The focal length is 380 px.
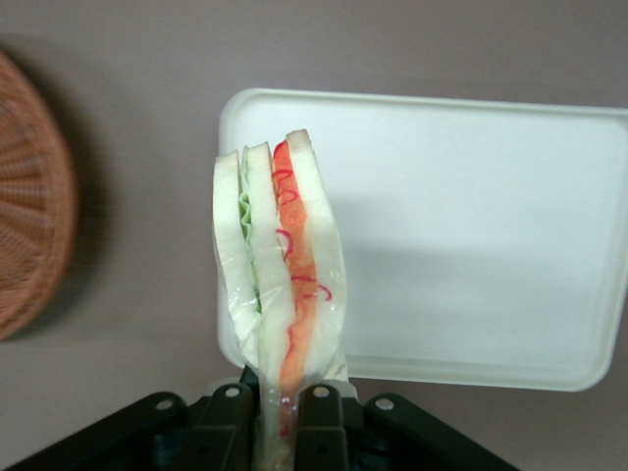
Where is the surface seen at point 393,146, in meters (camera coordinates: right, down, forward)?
(0.069, -0.084, 0.341)

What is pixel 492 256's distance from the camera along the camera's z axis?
0.356 m

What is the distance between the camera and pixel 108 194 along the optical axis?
356mm

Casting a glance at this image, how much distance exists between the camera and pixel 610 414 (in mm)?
382

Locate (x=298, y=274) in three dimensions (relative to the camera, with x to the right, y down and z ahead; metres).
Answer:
(-0.007, 0.013, 0.145)

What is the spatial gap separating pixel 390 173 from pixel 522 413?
0.280 meters

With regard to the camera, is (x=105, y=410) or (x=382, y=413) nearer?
(x=382, y=413)

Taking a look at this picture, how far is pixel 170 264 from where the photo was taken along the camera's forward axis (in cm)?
36.8

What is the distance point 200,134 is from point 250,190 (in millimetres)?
207

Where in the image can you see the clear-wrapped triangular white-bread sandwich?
(280, 285)

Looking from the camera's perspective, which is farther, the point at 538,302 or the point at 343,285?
the point at 538,302

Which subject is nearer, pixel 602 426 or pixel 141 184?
pixel 141 184

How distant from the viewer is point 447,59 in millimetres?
327

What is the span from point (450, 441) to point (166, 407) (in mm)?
77

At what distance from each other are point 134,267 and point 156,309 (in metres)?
0.047

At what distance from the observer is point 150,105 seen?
0.342 metres

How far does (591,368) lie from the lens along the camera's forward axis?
0.373 m

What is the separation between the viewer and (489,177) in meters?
0.343
